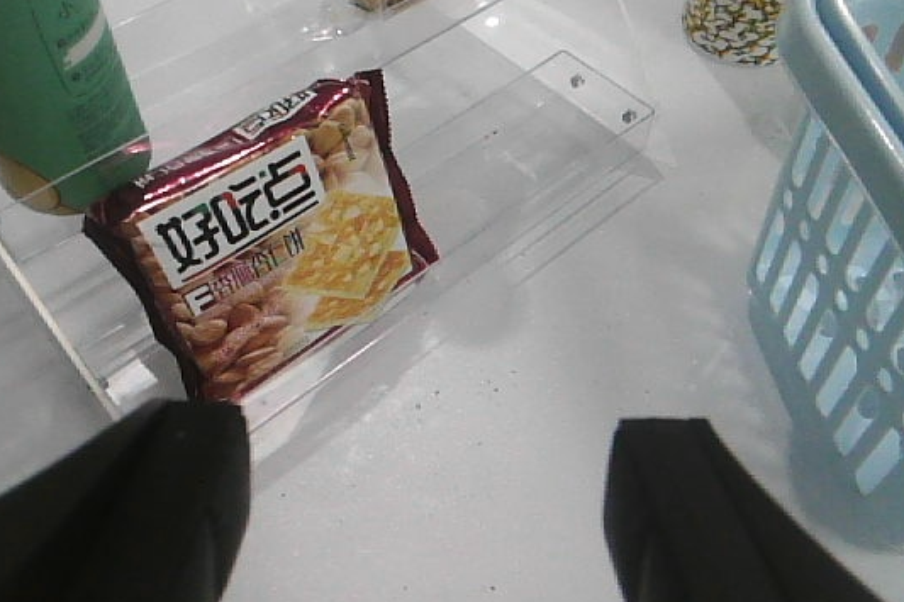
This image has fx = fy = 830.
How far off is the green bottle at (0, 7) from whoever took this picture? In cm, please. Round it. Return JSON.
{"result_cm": 28}
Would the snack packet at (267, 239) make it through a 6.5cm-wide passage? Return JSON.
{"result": false}
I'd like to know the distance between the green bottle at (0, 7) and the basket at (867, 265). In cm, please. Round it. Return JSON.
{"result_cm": 33}
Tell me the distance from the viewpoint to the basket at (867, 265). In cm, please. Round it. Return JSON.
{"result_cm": 33}
